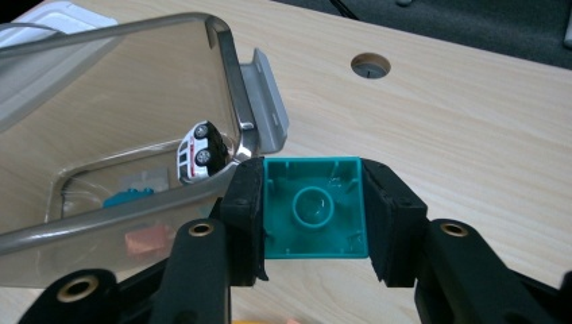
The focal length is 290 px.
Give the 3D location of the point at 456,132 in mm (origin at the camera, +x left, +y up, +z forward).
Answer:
(-185, 31, 315)

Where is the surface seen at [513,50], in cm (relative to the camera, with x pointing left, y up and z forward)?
(-102.9, 50.1, 131.3)

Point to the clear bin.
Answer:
(135, 87)

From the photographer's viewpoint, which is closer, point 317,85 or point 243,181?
point 243,181

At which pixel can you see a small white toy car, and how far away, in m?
(200,153), 0.259 m

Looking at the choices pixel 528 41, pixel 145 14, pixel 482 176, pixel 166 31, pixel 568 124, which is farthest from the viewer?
pixel 528 41

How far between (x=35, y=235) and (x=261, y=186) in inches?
5.01

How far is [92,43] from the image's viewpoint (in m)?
0.229

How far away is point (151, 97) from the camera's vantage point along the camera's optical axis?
28.2 cm

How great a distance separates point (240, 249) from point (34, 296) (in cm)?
28.3

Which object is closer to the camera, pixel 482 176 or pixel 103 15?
pixel 482 176

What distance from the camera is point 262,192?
8.8 cm

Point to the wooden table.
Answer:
(472, 135)

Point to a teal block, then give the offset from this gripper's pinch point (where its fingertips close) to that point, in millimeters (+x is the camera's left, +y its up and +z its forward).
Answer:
(313,205), offset (0, -8, -17)

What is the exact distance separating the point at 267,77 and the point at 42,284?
0.769 ft

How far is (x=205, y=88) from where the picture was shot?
282 millimetres

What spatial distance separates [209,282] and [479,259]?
0.175 ft

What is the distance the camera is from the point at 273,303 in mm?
237

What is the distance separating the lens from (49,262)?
7.37 inches

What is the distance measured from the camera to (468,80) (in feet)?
1.162

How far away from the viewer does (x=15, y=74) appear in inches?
9.03
